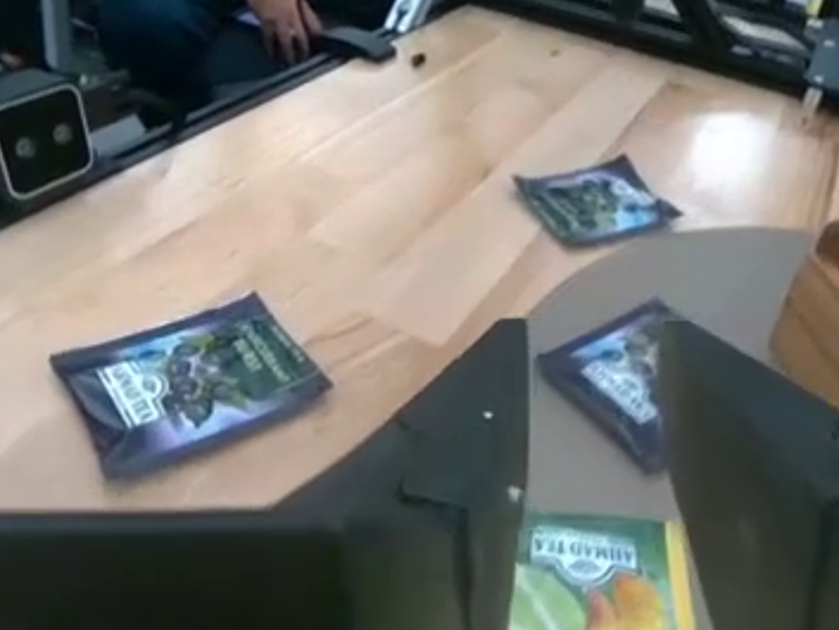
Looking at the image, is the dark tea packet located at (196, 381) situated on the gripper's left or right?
left
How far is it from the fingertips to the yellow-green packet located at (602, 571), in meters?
0.145
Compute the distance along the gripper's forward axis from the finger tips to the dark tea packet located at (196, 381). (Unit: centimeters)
13.4
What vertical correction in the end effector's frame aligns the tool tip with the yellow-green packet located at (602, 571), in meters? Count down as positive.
0.121
